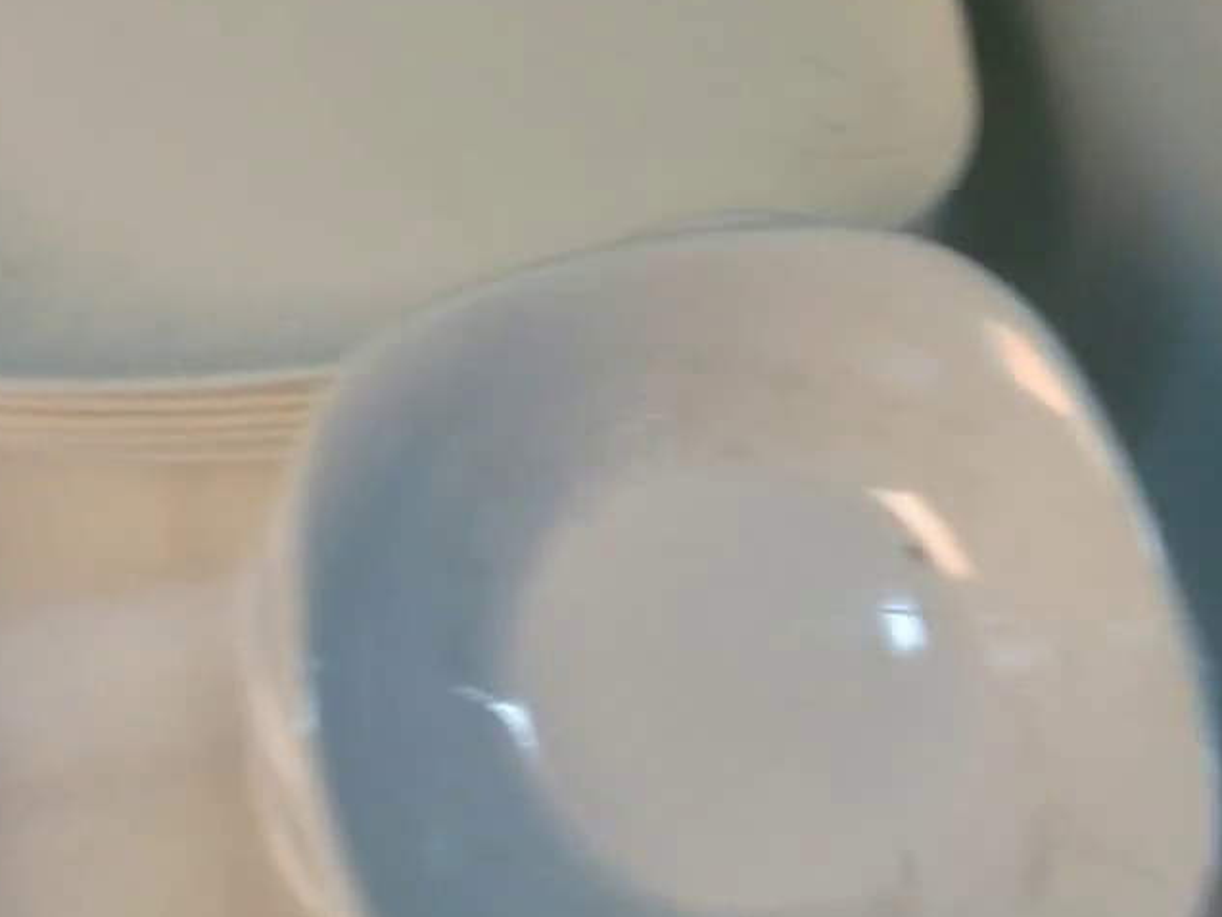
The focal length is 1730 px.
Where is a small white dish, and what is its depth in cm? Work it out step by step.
Pixel: (728, 658)
Edge pixels: (258, 608), (1182, 608)
Apparent span = 1182 - 258 = 924 px
True span ≈ 12.9 cm
Depth = focal length * true span / apparent span = 1730 * 12.9 / 924 = 24.2 cm
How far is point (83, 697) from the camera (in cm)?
36.4
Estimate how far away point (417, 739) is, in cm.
24.5
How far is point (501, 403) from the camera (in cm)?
25.8
